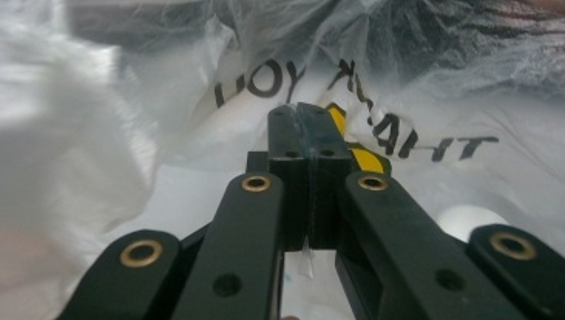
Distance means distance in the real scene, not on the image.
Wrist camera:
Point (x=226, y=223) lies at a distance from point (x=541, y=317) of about 5.2 cm.
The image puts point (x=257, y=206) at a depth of 7.0 cm.
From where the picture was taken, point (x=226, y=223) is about 6.5 cm away.
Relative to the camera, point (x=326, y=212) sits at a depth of 8.7 cm.
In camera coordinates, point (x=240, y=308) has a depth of 4.9 cm.
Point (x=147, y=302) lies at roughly 5.1 cm from the camera.
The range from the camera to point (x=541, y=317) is 4.9 cm.
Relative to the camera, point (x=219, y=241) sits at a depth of 6.1 cm.
